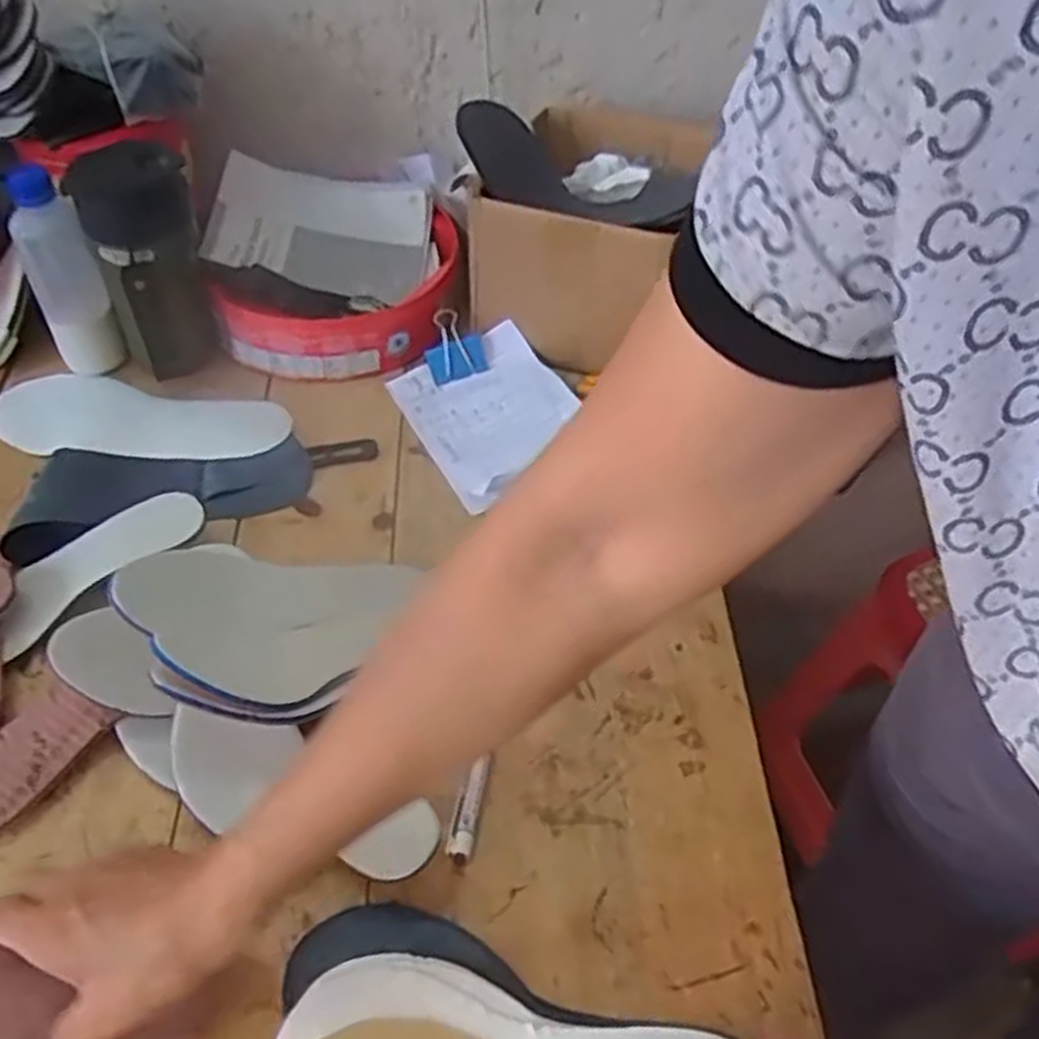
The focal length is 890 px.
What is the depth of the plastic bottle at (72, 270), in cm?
75.1
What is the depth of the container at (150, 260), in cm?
73.7
